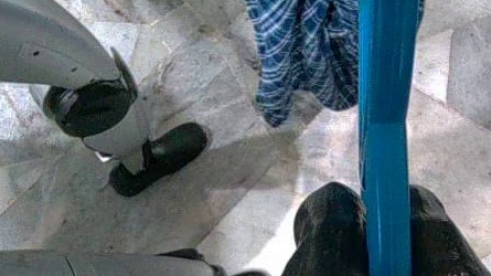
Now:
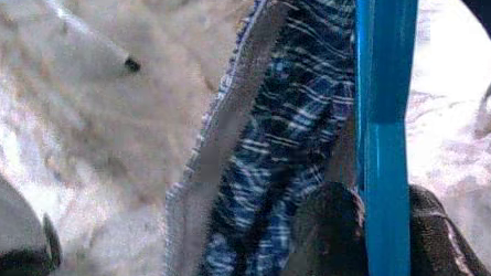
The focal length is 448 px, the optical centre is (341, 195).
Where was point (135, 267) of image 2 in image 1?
[207, 98]
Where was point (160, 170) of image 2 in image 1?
out of view
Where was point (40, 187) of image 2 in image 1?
[105, 25]
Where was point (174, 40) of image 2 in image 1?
out of view
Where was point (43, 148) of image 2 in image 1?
out of view
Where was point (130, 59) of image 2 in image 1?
out of view
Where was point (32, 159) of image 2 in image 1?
out of view
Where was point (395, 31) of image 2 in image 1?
on the gripper
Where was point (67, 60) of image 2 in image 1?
out of view
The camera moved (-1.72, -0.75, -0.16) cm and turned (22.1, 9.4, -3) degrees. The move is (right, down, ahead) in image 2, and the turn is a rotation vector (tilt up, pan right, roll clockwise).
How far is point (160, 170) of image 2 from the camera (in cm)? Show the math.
Same point in image 1: out of view, so can't triangulate
Estimated depth ≈ 91.9 cm
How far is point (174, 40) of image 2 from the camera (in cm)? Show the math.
Same point in image 1: out of view, so can't triangulate
Estimated depth ≈ 114.2 cm
